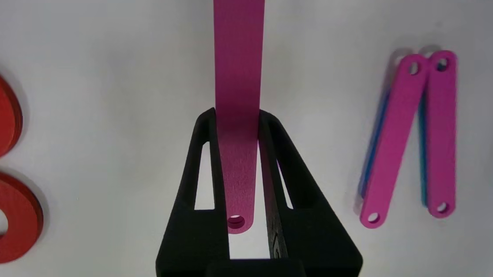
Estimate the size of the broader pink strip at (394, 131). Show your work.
Physical size ≈ 12.8 cm
Edges: (367, 226), (417, 55)
Apparent size = √((417 − 367)² + (226 − 55)²) = 178 px
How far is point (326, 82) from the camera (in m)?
0.195
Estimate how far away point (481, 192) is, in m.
0.228
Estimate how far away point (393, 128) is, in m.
0.196
